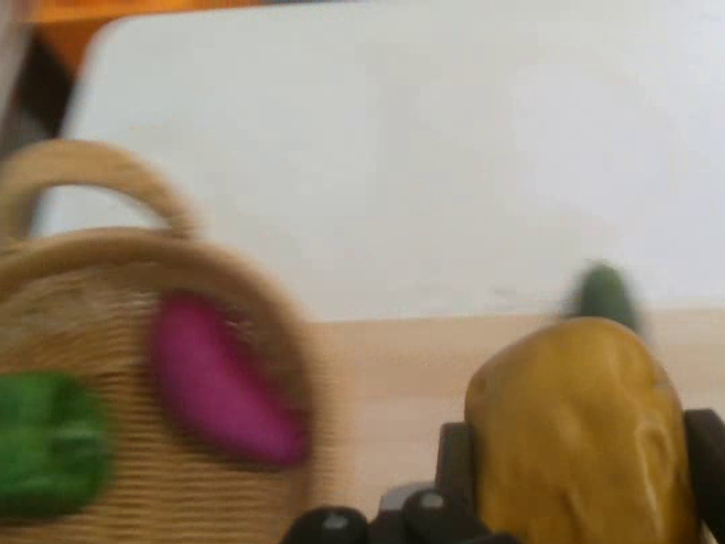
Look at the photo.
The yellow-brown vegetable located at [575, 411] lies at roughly 0.162 m from the camera.
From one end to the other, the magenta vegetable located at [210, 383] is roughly 0.103 m.
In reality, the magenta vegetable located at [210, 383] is 0.048 m wide.
